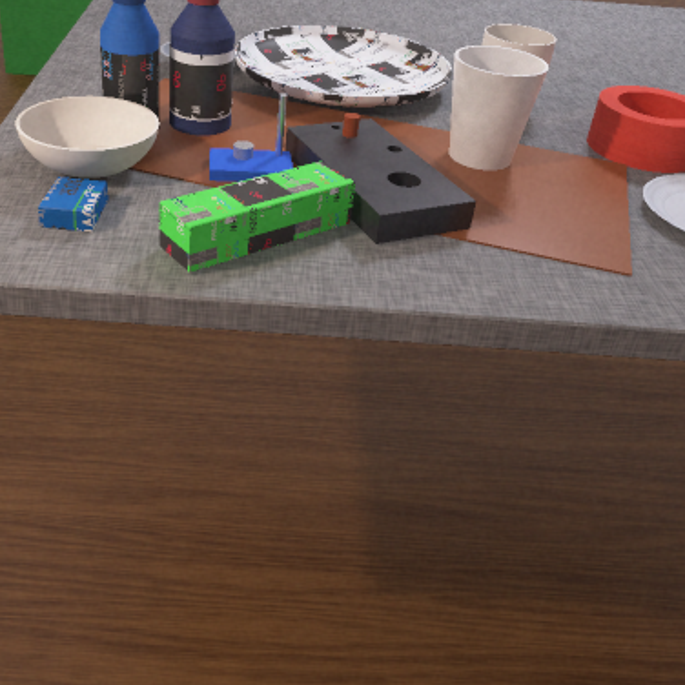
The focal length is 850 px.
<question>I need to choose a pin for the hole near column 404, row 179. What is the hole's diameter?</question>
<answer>29 mm</answer>
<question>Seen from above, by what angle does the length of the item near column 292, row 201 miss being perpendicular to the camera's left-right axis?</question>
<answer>45 deg</answer>
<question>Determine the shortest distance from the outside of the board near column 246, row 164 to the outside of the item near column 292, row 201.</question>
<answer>38 mm</answer>
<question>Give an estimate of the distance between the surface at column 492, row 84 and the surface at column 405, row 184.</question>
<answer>123 mm</answer>
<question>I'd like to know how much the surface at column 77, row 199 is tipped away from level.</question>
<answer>0 deg</answer>
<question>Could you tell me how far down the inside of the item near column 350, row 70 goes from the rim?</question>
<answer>23 mm</answer>
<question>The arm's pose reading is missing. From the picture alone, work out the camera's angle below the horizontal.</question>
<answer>36 deg</answer>
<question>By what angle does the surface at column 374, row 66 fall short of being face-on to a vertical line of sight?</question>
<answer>1 deg</answer>
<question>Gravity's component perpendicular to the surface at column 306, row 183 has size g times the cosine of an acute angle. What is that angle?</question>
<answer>1 deg</answer>
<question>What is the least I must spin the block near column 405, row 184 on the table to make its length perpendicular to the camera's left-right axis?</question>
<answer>32 deg</answer>
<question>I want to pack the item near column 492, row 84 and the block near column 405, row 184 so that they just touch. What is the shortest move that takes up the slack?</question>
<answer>60 mm</answer>
